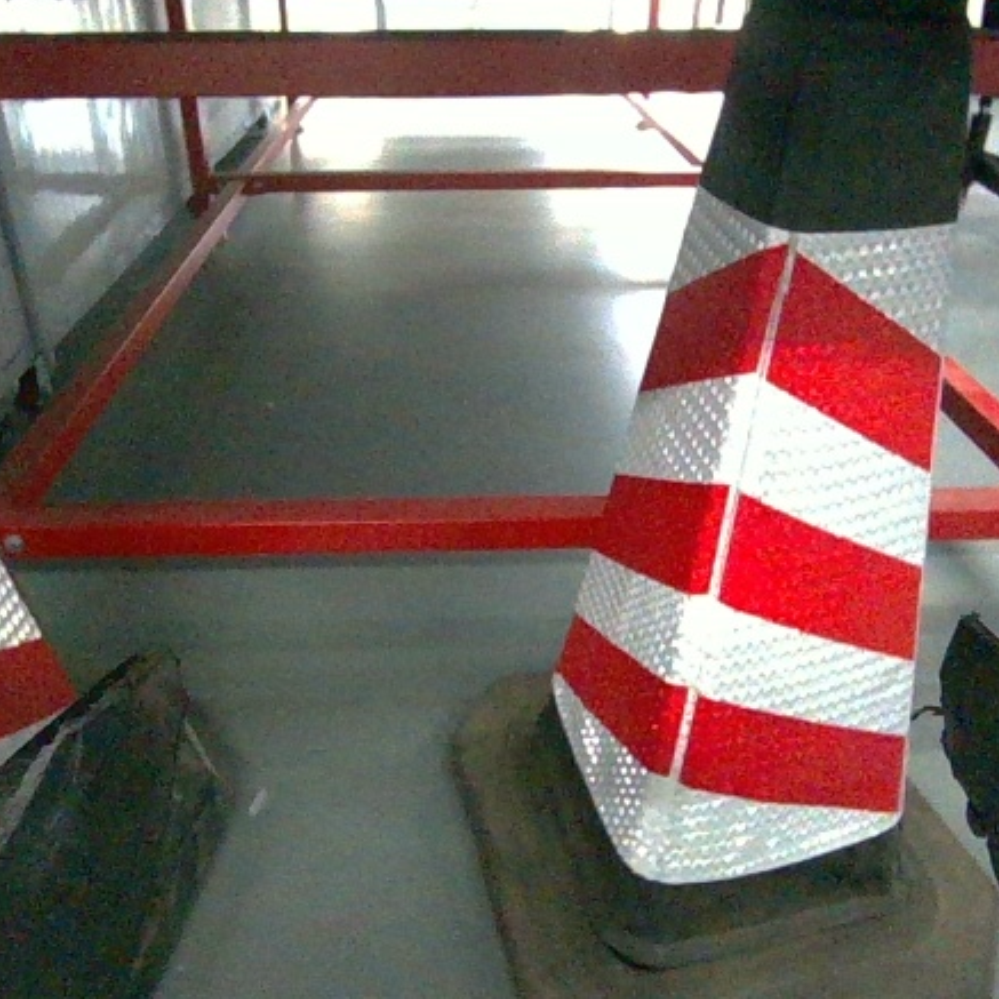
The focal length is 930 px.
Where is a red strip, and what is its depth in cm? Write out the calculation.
Position in the image: (849, 360)
Opposite edges: (831, 417), (888, 321)
Size in pixels = √((888 − 831)² + (417 − 321)²) = 112 px
True size ≈ 5.5 cm
Distance from the camera = focal length × true size ÷ size in pixels = 930 × 5.5 ÷ 112 = 45.7 cm
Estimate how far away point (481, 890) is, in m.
0.69
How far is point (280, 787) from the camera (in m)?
0.77
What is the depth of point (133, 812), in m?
0.09
